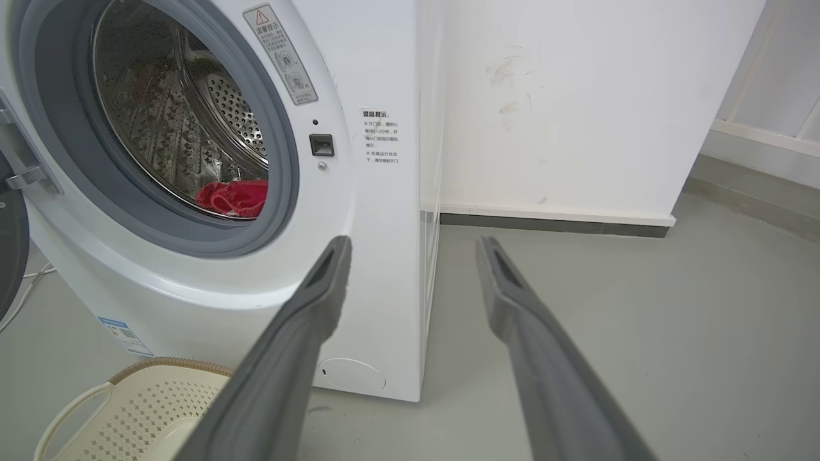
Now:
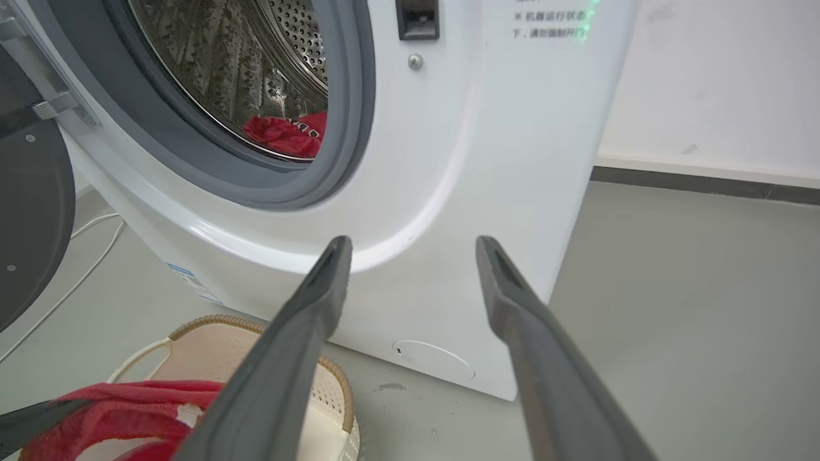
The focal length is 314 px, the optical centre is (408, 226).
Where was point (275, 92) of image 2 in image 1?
[211, 160]
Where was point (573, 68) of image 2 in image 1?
[397, 175]
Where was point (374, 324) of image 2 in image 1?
hidden
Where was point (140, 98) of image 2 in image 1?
[104, 173]
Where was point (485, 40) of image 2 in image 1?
[355, 162]
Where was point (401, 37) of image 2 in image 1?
[313, 153]
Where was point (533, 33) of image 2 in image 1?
[376, 160]
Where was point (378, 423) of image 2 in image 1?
[309, 441]
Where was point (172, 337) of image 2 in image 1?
[112, 381]
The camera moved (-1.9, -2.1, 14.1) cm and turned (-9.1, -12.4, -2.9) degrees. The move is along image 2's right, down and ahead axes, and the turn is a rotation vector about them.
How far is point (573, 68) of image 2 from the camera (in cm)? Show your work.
In image 1: (397, 175)
Lens distortion: small
With the camera's turn undone = (397, 175) rotated by (9.1, 12.4, 2.9) degrees = (471, 122)
Disparity in x = 471 - 573 = -102 px
Pixels from centre = 471 - 408 = 63 px
Depth = (focal length * move right - pixels from centre * move ahead) / disparity = (314 * (-1.9) - 63 * 14.1) / (-102) = (-596.6 - 888.3) / (-102) = -1484.9 / (-102) = 14.6 cm
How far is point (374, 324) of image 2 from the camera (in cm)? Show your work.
In image 1: hidden, so can't triangulate
Depth by eye ≈ 41.0 cm
